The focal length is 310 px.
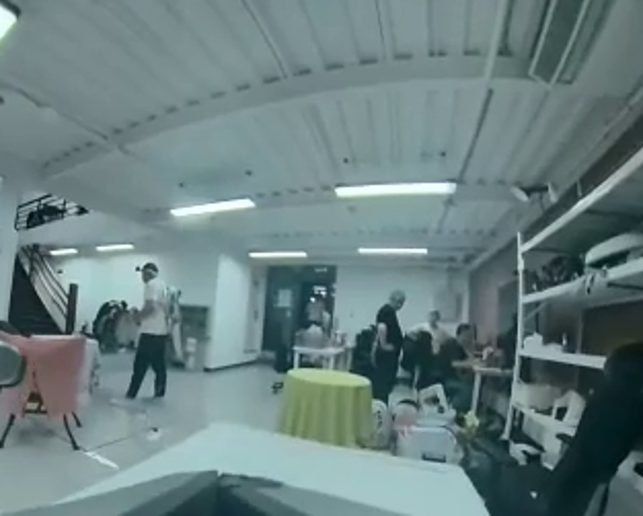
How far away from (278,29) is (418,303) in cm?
491.7

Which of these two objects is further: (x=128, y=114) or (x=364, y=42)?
(x=128, y=114)

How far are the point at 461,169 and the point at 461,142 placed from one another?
0.526 meters

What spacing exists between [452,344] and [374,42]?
3.678 metres

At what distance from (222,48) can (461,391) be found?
13.901ft

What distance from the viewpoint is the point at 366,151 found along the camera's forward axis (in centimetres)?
349.1

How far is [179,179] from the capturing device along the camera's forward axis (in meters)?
3.999

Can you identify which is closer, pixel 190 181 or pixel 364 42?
pixel 364 42

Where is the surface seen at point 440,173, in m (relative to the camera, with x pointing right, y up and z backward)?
(1.438, 1.007, -3.858)

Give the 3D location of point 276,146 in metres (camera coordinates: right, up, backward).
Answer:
(-0.448, 1.222, -3.390)

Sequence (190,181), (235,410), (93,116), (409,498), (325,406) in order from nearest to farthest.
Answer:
(409,498) < (325,406) < (93,116) < (235,410) < (190,181)

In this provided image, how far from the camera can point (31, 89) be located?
1862 millimetres

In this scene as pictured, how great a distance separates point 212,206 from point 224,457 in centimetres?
366.4

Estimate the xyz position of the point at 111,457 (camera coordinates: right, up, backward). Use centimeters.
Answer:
(-142.0, -142.1, -155.7)

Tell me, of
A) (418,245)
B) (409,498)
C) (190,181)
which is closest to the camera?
(409,498)

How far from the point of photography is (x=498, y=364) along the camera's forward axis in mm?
4050

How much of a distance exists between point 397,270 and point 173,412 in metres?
4.527

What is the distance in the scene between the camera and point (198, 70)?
7.203ft

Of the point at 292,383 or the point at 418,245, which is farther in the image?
the point at 418,245

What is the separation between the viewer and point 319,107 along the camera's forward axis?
9.093ft

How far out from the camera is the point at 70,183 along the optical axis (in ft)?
11.521

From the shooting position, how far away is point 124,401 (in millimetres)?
2787

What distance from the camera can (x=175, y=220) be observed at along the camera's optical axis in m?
4.906
